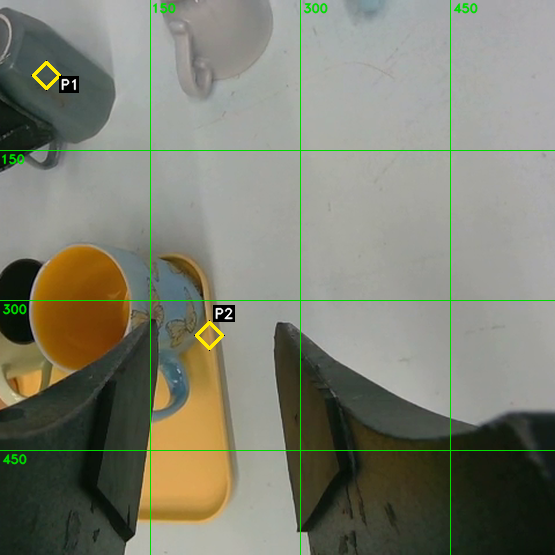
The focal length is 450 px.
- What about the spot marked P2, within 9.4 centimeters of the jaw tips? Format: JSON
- {"result": false}
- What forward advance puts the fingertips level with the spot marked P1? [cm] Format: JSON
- {"result_cm": 28.8}
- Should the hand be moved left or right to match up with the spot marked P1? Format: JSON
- {"result": "left"}
